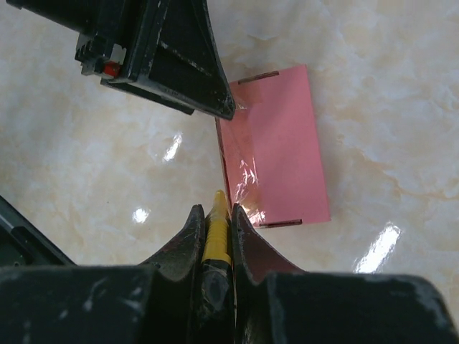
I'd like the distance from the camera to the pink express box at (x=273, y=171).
Roughly 23.1cm from the viewpoint.
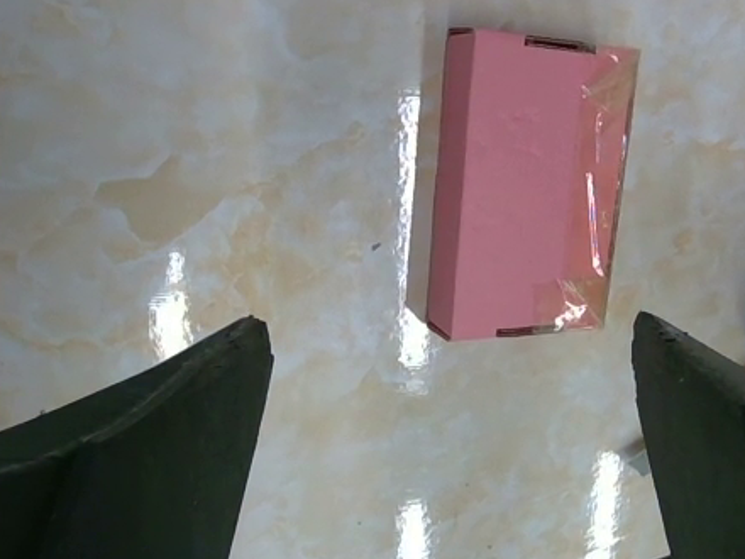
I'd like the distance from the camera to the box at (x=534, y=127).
Roughly 27.3cm from the viewpoint.
